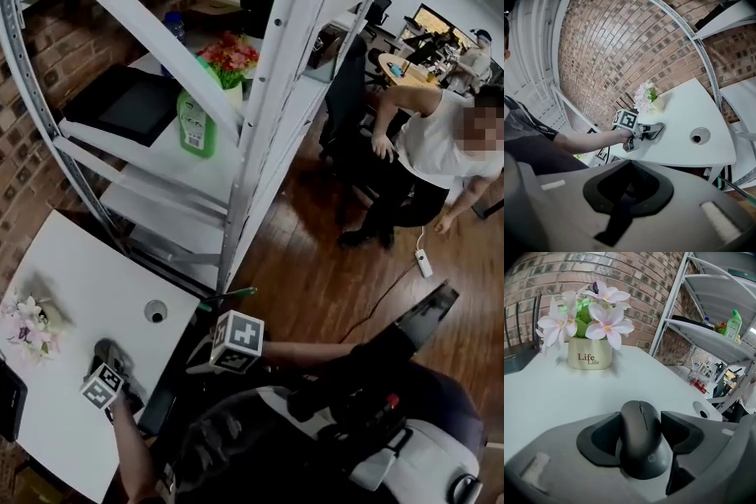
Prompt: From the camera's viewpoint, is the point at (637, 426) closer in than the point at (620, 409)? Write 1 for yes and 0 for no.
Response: 1

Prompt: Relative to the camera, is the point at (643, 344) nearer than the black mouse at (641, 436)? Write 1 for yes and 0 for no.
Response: 0

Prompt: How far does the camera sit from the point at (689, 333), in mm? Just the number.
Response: 461

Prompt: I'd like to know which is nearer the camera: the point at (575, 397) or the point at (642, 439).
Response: point at (642, 439)

